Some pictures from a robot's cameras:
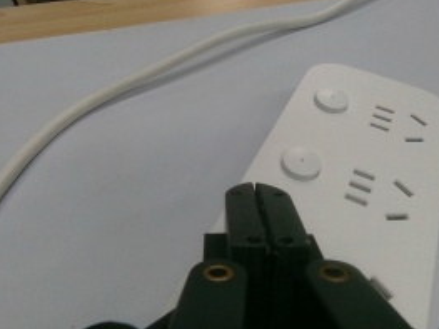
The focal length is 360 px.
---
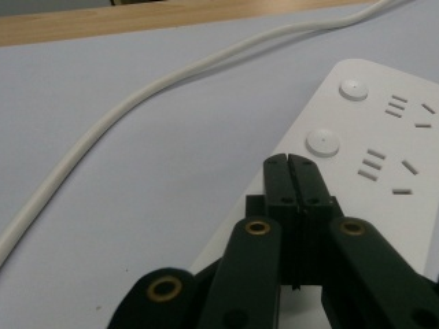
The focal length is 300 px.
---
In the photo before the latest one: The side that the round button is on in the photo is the right.
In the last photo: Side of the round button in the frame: right.
